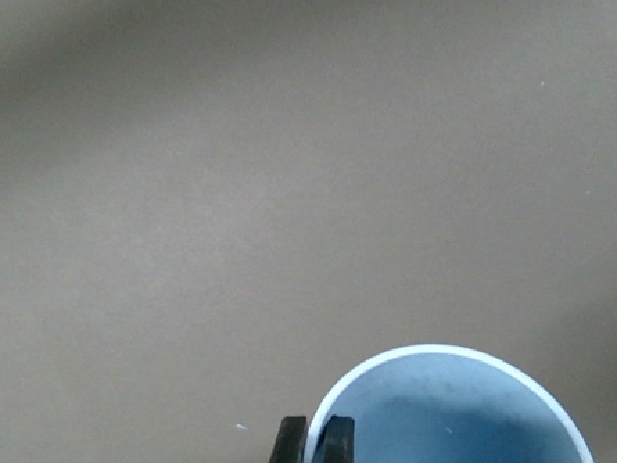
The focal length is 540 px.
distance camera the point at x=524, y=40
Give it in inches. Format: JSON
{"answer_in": 15.5}

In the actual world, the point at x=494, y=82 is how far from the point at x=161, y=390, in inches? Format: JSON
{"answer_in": 14.7}

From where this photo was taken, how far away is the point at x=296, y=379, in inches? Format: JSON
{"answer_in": 17.4}

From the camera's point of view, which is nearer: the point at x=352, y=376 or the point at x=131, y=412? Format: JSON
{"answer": "point at x=352, y=376"}

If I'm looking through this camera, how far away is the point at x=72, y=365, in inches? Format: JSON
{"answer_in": 19.3}

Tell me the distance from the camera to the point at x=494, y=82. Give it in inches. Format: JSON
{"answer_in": 15.7}

